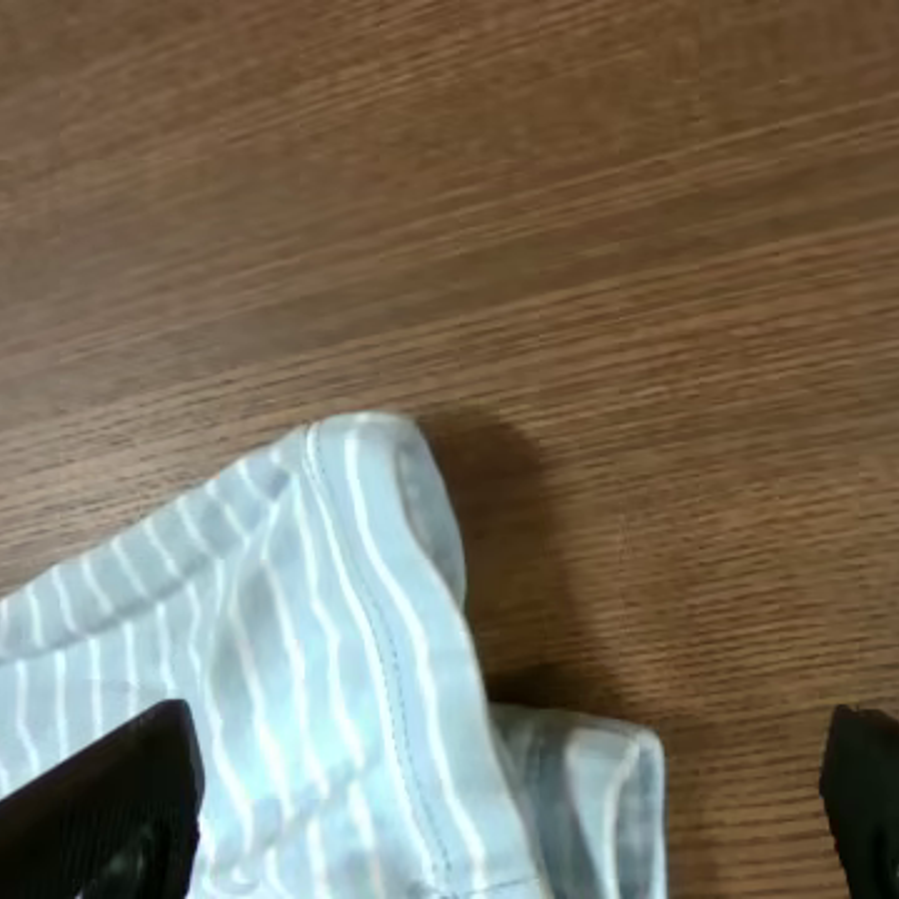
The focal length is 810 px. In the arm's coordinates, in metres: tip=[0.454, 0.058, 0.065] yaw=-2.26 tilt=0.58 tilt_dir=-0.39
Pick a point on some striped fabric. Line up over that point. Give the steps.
Striped fabric: pixel (265, 608)
Going straight down, the gripper lands at: (600, 660)
Error right in the picture ≈ -0.072 m
Error up in the picture ≈ 0.010 m
Picture right, in the arm's axes = (cos(yaw), sin(yaw)) = (cos(-2.26), sin(-2.26)) = (-0.636, -0.772)
Picture up, in the arm's axes = (-sin(yaw), cos(yaw)) = (0.772, -0.636)
Move = error right × picture right + error up × picture up = -0.072 × (-0.636, -0.772) + 0.010 × (0.772, -0.636) = (0.054, 0.049) m
Goal = tip + move = (0.454, 0.058) + (0.054, 0.049) = (0.508, 0.107) m
Length of the move = √(0.054² + 0.049²) = 0.073 m
Lined up already (within 0.02 m)? 0.073 ≥ 0.02, so no
